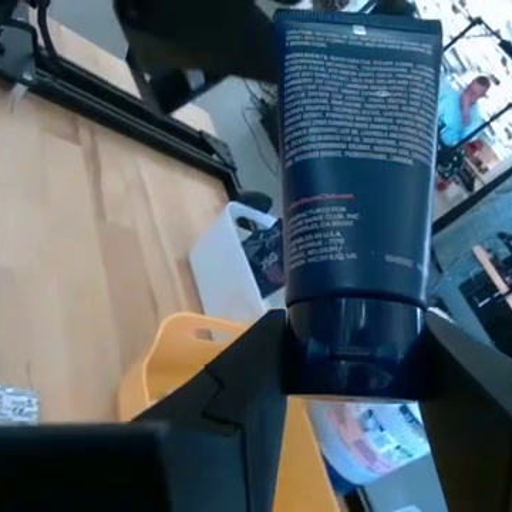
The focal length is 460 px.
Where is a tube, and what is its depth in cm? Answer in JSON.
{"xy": [359, 80], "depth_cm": 9.3}
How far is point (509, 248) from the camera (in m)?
3.486
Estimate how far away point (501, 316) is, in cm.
313.4
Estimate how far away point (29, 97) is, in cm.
50.1
